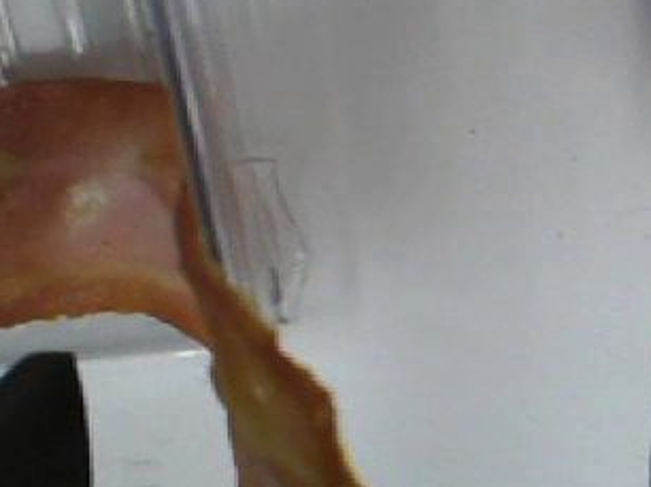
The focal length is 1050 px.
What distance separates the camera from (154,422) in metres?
0.197

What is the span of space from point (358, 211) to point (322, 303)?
19mm

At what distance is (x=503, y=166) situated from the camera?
0.170m

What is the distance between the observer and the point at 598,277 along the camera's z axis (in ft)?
0.587

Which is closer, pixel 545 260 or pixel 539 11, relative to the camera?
pixel 539 11

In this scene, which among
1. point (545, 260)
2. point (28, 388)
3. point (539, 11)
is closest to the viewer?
point (28, 388)

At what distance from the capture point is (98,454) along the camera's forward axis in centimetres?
20.1

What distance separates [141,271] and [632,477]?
3.89 inches

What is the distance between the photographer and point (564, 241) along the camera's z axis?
0.577ft

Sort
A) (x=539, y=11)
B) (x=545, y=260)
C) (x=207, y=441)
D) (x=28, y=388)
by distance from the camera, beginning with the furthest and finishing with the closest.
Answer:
(x=207, y=441) → (x=545, y=260) → (x=539, y=11) → (x=28, y=388)

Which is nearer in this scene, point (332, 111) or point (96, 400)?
point (332, 111)

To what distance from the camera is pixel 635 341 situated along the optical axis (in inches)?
7.28

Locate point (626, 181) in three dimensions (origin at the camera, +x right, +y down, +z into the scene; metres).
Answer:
(0.049, -0.010, 0.170)

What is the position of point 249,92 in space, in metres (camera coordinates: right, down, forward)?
(-0.012, -0.024, 0.164)

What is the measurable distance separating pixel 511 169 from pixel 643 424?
5.7 centimetres

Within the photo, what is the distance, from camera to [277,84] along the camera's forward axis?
0.163m

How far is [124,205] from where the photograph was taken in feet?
0.551

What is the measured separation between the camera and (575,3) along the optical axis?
6.14 inches

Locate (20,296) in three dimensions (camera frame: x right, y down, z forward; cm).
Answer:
(-5.0, 0.8, 17.6)

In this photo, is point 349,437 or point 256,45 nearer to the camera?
point 256,45

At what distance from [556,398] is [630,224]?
3.7 centimetres

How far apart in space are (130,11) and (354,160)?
42mm
